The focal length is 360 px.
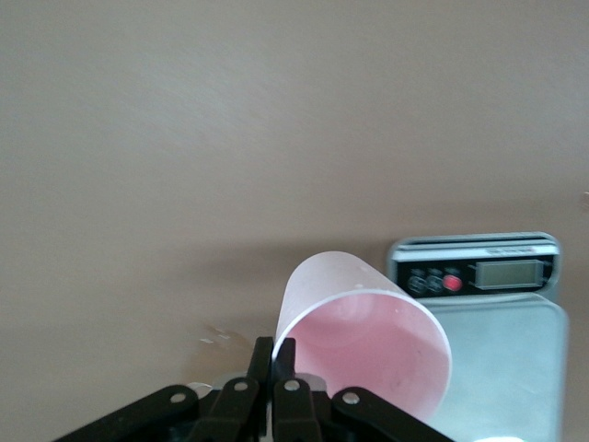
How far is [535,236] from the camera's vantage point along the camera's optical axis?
291mm

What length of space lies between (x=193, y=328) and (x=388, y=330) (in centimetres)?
16.9

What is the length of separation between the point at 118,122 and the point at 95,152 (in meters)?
0.029

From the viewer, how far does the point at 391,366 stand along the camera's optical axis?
0.616 feet

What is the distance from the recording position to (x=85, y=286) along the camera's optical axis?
284 millimetres

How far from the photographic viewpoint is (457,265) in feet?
0.938

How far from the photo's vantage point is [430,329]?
158 mm

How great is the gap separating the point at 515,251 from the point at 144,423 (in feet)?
0.967

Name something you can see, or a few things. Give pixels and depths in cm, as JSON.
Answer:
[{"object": "cup", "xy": [368, 340], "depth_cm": 21.3}, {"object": "scale", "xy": [497, 313], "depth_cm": 28.4}]

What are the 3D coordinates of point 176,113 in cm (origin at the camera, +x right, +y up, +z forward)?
(-9.2, 8.4, 26.9)

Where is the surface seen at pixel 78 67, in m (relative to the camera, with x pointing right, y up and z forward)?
(-0.160, 0.115, 0.259)

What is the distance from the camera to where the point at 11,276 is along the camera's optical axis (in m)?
0.278

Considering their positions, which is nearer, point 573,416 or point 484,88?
point 484,88

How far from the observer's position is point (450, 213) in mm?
298

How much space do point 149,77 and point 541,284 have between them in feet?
1.160

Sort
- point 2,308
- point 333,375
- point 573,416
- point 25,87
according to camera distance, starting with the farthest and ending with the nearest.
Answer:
point 573,416, point 2,308, point 25,87, point 333,375

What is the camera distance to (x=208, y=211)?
0.282 m

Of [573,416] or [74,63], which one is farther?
[573,416]
